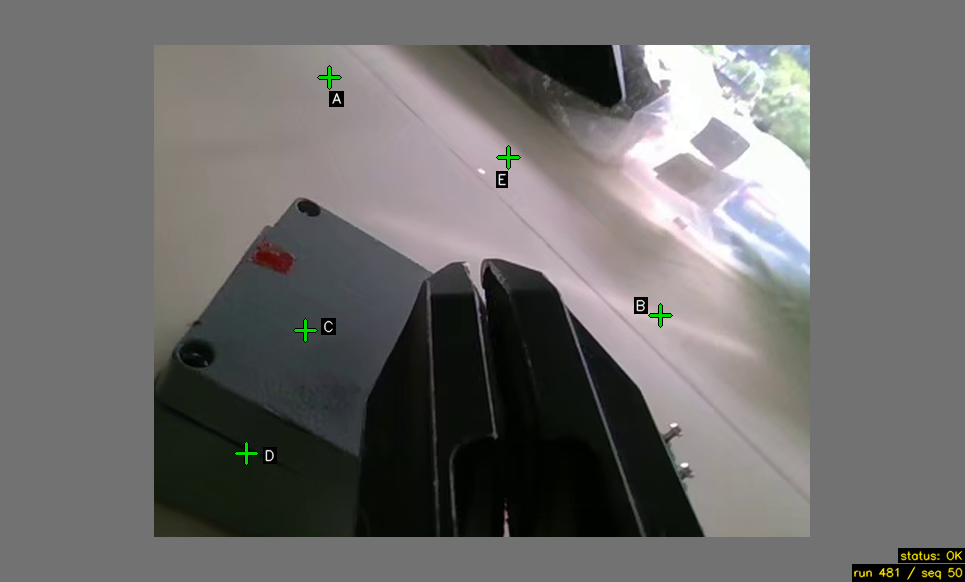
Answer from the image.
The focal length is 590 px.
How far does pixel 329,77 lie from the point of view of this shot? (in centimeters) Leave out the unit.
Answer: 35.2
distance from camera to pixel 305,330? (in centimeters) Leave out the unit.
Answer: 13.1
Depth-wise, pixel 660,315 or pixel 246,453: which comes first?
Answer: pixel 246,453
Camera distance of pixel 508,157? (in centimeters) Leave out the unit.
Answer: 42.7
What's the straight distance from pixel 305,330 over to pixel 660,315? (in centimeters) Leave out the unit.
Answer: 28.8
